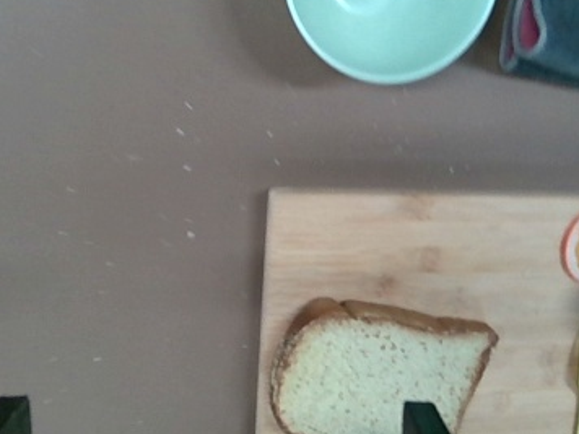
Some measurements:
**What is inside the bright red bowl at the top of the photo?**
The bowl at the top is pale mint green, not bright red, and the part in view looks empty.

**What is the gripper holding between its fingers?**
Nothing, its fingers are open.

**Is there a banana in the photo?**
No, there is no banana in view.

**Let me know the depth of the board seen at (439,265). In cm, please. A rough figure will do. Say it as you would aloud.**
forty-three centimetres

**Looking at this photo, what's the depth of pixel (526,217)? In cm, please. A rough figure will do. Say it as you would aloud.**
forty-three centimetres

